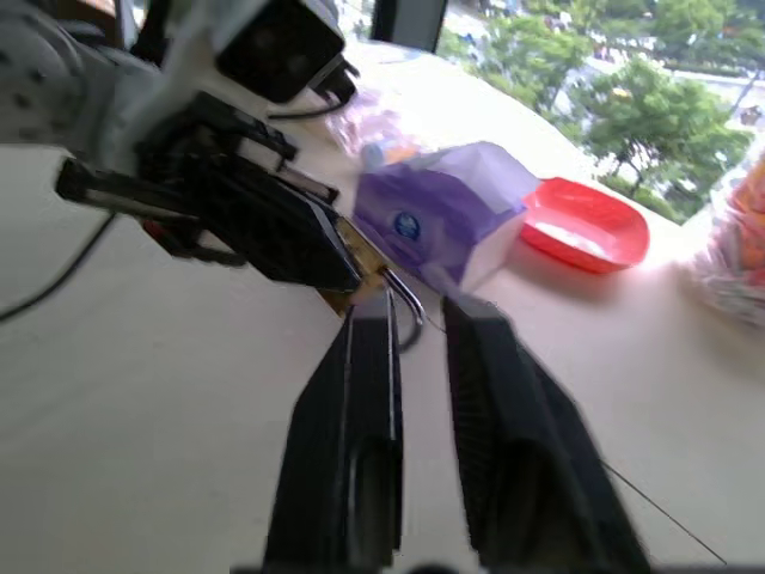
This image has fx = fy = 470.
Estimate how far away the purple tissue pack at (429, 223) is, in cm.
38.7
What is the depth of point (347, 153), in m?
0.56
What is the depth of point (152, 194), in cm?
17.0
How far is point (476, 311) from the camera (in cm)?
8.3
